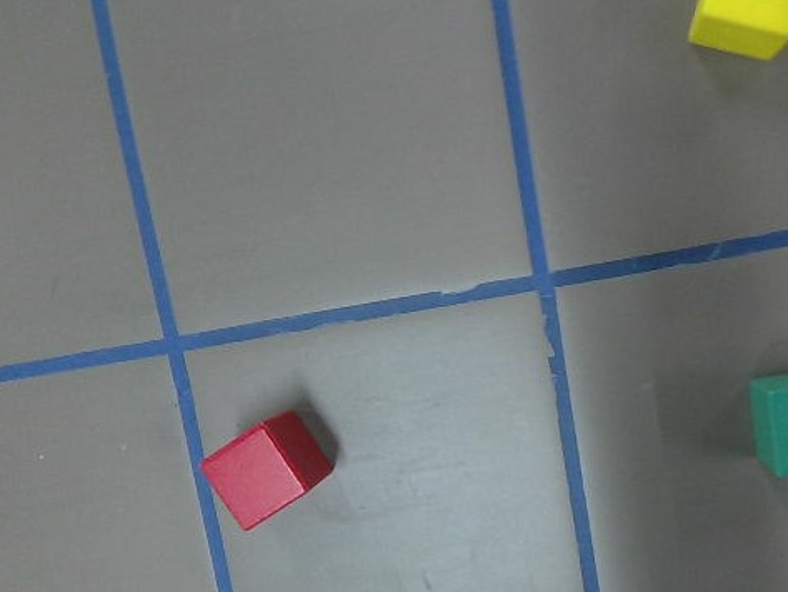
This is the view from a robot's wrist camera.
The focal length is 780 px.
breadth of the red block @ <272, 464>:
62 mm.
the red block @ <272, 464> depth from viewpoint:
447 mm.
